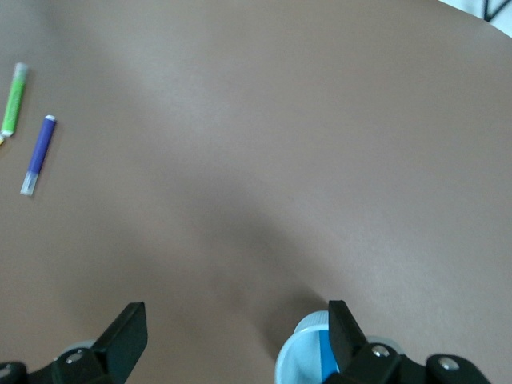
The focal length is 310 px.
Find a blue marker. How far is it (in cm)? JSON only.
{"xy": [49, 123], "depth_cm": 50.1}
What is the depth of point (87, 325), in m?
0.425
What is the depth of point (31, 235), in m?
0.477
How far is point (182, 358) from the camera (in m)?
0.385
